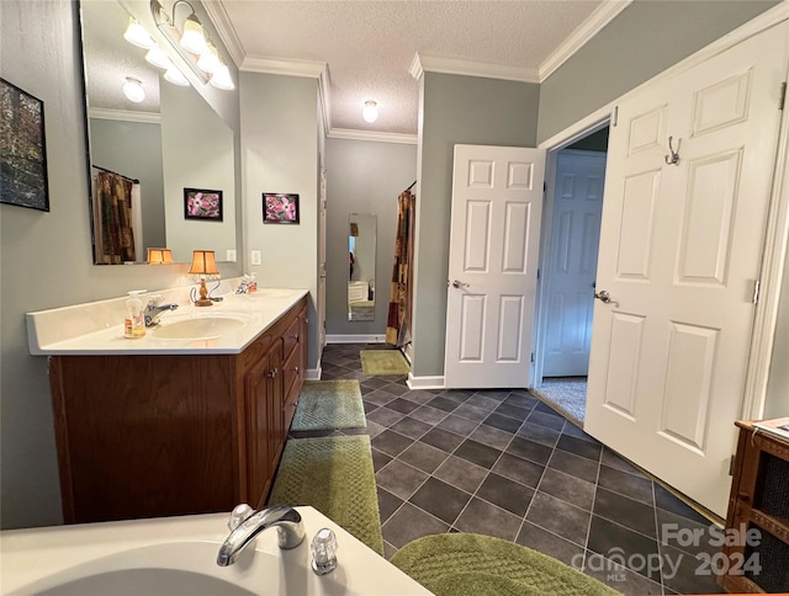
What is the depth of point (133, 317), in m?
1.152
